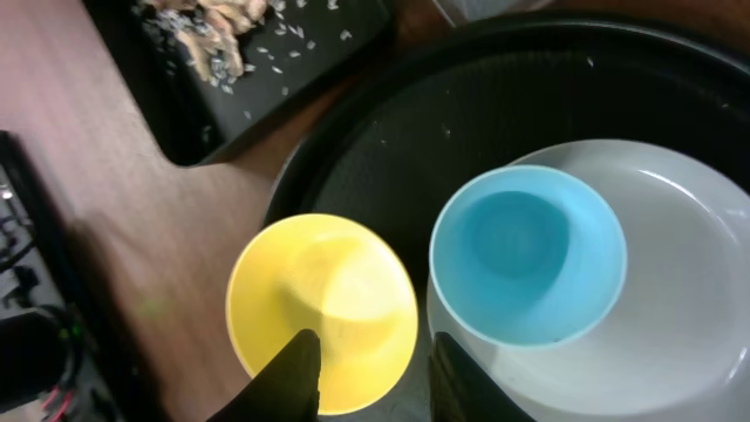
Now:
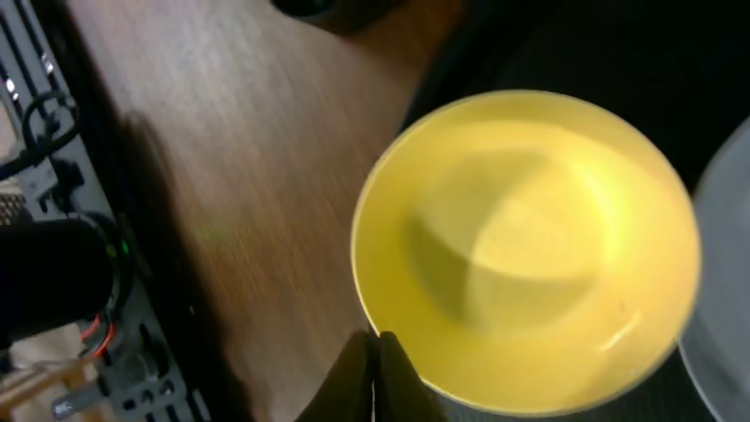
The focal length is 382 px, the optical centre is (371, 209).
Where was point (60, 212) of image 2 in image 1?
[20, 308]
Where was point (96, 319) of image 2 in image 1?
[55, 389]
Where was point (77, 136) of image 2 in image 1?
[34, 248]
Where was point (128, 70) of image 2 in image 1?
[71, 190]
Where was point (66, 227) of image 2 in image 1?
[25, 321]
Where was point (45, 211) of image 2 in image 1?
[8, 308]
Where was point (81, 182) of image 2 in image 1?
[37, 282]
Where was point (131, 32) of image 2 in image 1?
[72, 161]
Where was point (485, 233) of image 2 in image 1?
[329, 293]
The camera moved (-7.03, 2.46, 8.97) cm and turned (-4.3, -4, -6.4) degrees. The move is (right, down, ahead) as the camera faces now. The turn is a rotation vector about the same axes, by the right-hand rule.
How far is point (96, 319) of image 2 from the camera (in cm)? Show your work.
Match in image 1: (55, 389)
Lens distortion: small
Corrected for the turn = (55, 389) rotated by (4.3, 4, 6.4) degrees = (90, 315)
Shift in x = 90 − 96 = -6 px, too small to triangulate
Depth by eye ≈ 23.7 cm
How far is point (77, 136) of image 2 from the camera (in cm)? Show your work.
Match in image 1: (34, 248)
Lens distortion: small
Corrected for the turn = (34, 248) rotated by (4.3, 4, 6.4) degrees = (79, 184)
Shift in y = 184 − 136 = 48 px
Pixels from centre = 184 − 209 = -25 px
Depth = (focal length × move down − pixels from centre × move ahead) / shift = (382 × 2.46 − (-25) × 8.97) / 48 = (939.72 − (-224.25)) / 48 = 1163.97 / 48 = 24.2 cm
